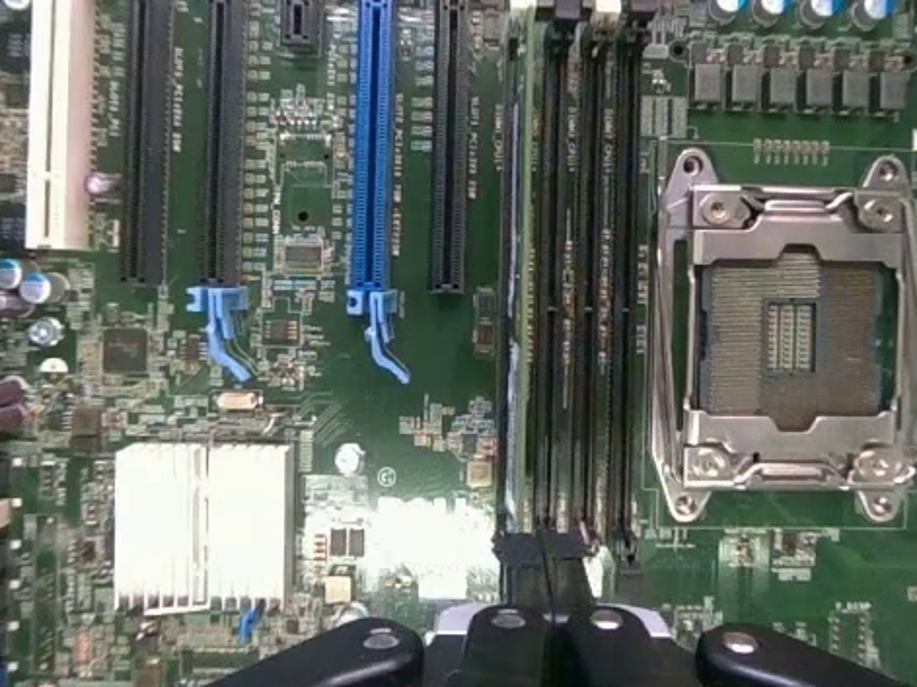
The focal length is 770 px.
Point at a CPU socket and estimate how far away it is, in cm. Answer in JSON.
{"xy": [791, 353], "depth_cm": 21.4}
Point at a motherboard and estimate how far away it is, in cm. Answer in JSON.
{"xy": [606, 176], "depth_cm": 21.3}
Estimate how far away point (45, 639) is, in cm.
20.8
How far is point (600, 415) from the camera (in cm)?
21.2
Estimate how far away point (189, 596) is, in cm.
20.1
